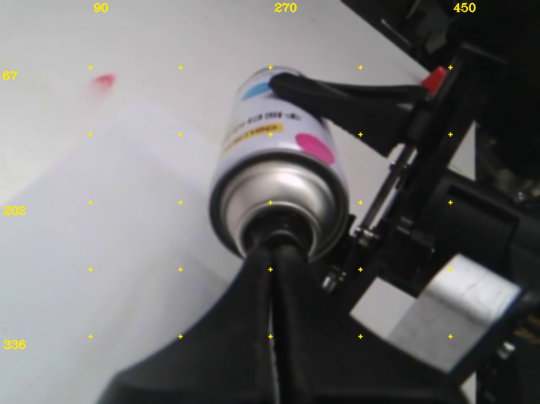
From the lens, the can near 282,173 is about 144 mm away.
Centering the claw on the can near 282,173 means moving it 3 mm right and 25 mm up.
